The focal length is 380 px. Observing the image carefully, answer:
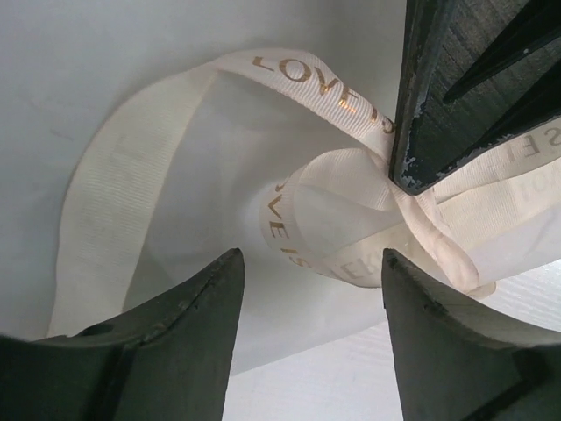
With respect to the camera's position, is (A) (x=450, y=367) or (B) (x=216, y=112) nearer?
(A) (x=450, y=367)

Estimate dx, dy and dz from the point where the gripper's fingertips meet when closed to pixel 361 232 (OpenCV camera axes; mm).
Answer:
(20, -9, 2)

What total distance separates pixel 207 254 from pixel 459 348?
0.143 meters

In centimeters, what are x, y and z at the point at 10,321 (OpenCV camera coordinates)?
(-13.5, 5.6, 20.1)

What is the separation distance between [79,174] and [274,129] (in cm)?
9.1

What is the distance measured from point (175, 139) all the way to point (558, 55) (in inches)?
5.72

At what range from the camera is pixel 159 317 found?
84 mm

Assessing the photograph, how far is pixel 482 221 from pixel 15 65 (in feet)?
0.704

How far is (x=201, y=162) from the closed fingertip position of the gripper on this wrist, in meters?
0.069

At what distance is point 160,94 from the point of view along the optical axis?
0.169m

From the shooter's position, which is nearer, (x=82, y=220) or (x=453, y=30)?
(x=453, y=30)

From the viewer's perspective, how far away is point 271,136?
0.561 feet

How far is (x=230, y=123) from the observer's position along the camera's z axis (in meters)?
0.171

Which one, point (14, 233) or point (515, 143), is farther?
point (14, 233)

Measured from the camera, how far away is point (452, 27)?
0.297ft

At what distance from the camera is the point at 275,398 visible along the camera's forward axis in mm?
233

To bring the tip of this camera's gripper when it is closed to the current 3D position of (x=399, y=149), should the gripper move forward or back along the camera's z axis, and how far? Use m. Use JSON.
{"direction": "back", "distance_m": 0.031}

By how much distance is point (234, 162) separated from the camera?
0.580 feet

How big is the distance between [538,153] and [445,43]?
9.7 cm

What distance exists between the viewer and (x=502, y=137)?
0.108 metres

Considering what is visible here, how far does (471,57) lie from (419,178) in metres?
0.041

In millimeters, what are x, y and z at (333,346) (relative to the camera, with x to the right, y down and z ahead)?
(33, 82, 227)

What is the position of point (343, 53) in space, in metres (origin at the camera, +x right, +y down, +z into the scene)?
(0.030, -0.075, 0.178)

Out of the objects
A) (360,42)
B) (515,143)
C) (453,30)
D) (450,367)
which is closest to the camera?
(450,367)

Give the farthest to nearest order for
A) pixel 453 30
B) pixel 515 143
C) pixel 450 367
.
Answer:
pixel 515 143 > pixel 453 30 > pixel 450 367

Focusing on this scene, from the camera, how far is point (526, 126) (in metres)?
0.103

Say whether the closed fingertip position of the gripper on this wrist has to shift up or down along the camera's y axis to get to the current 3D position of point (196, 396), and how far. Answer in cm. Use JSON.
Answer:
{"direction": "down", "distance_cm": 2.6}
